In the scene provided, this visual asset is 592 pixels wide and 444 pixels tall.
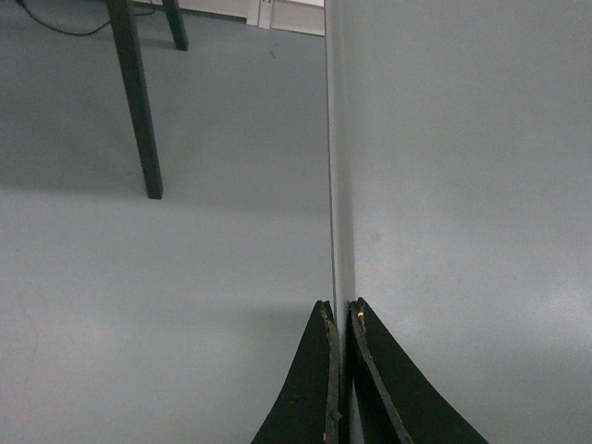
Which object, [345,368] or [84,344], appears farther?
[84,344]

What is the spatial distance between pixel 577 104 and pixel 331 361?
14.3 centimetres

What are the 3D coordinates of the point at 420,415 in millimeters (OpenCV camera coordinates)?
(19, 32, 63)

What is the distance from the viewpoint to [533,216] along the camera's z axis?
12.5 cm

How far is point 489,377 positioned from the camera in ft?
0.342

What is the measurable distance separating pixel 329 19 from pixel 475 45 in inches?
2.30

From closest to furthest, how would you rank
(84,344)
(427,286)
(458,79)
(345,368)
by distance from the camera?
(345,368)
(427,286)
(458,79)
(84,344)

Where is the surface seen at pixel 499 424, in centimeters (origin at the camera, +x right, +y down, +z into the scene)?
(5.2, 5.3, 10.1)

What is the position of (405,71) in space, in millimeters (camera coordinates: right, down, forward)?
(36, -57, 134)

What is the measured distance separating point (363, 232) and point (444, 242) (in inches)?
1.00

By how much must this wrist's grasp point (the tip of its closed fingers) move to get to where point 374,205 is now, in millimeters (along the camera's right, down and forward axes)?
(13, -30, 18)

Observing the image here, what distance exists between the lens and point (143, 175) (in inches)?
38.16

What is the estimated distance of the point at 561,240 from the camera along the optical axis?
123mm

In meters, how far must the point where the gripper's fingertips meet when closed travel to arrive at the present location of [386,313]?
0.015

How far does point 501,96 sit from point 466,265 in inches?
2.70

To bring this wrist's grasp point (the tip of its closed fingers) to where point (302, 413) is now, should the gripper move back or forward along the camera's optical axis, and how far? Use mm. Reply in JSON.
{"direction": "back", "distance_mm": 37}

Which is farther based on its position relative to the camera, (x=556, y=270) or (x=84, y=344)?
(x=84, y=344)

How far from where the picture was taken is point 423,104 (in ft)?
0.432

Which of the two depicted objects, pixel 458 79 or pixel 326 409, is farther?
pixel 458 79

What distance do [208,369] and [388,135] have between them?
2.813 ft

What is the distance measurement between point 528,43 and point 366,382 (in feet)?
0.482

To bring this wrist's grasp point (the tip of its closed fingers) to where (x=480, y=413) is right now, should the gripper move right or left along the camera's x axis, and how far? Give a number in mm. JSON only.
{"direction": "right", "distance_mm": 39}

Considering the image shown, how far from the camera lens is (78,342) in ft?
2.766

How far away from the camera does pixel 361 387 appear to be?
8.3cm

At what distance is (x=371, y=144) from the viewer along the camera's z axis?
12.4 centimetres

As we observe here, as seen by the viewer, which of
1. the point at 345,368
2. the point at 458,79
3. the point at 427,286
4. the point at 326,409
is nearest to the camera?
the point at 326,409

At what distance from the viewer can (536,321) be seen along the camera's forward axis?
0.367 feet
